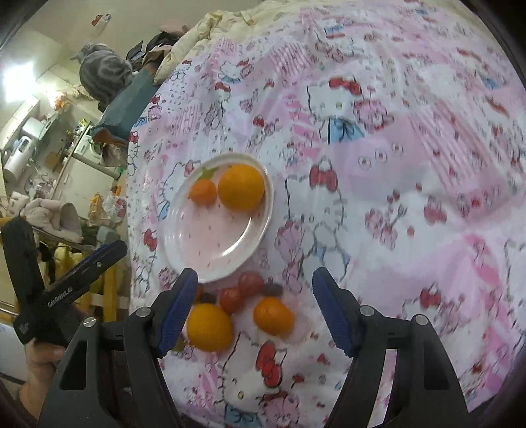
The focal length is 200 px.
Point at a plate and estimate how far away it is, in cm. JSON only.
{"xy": [212, 239], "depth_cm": 29.4}
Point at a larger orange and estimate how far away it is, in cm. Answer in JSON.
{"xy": [209, 327], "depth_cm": 19.9}
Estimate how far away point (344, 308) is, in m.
0.075
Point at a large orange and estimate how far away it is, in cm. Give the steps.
Pixel: (242, 186)
Edge pixels: (218, 185), (264, 189)
Apparent size = √((264 − 218)² + (189 − 185)²) = 46 px
True size ≈ 5.7 cm
Depth = focal length × true size ÷ apparent size = 200 × 5.7 ÷ 46 = 24.8 cm
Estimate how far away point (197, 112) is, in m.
0.444
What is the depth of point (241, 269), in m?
0.246
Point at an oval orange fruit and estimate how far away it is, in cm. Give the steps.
Pixel: (203, 194)
Edge pixels: (195, 203), (212, 182)
Apparent size = √((212 − 195)² + (203 − 182)²) = 27 px
True size ≈ 4.2 cm
Depth = focal length × true size ÷ apparent size = 200 × 4.2 ÷ 27 = 31.1 cm
